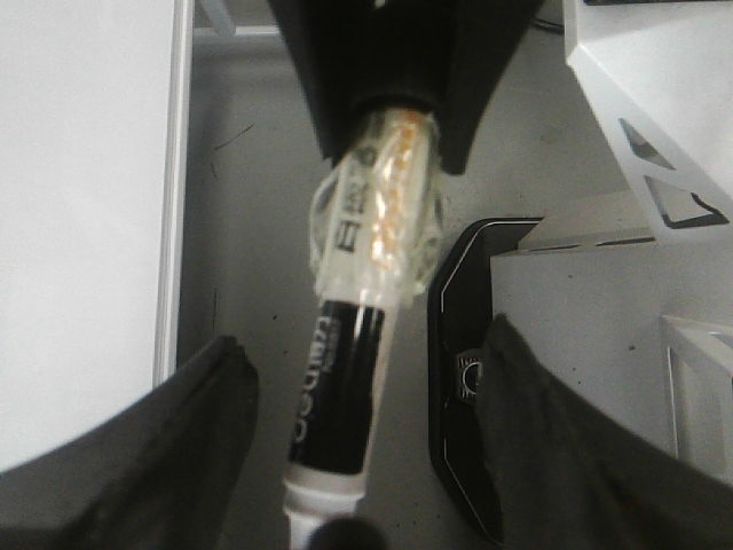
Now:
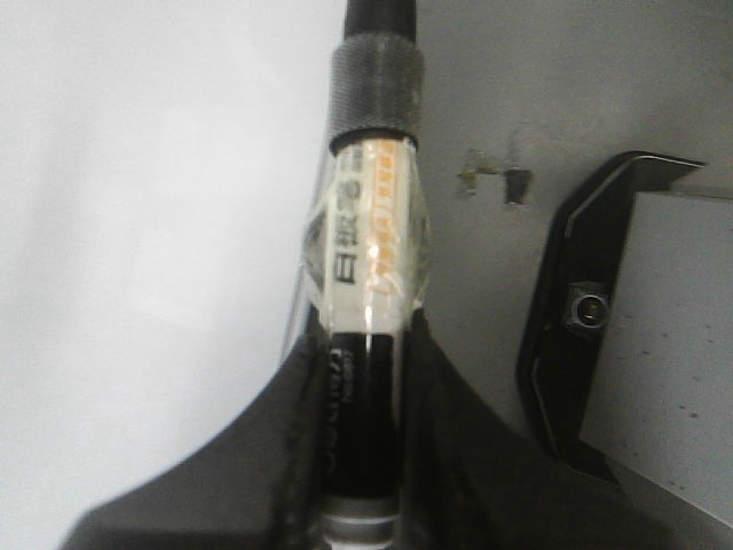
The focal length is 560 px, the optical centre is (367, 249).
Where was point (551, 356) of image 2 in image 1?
[457, 432]
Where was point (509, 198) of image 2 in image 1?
hidden
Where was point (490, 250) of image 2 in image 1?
hidden
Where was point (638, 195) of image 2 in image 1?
[492, 259]
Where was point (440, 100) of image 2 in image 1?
[299, 207]
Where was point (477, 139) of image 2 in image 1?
hidden
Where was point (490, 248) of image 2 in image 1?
hidden
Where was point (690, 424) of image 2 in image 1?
hidden
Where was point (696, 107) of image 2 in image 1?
[524, 171]
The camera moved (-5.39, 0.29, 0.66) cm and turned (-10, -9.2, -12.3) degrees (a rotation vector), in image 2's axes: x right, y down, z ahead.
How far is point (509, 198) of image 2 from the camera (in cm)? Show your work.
In image 1: hidden, so can't triangulate
Depth by eye ≈ 100.9 cm
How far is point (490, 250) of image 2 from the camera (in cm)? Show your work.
In image 1: hidden, so can't triangulate
Depth by eye ≈ 101.5 cm
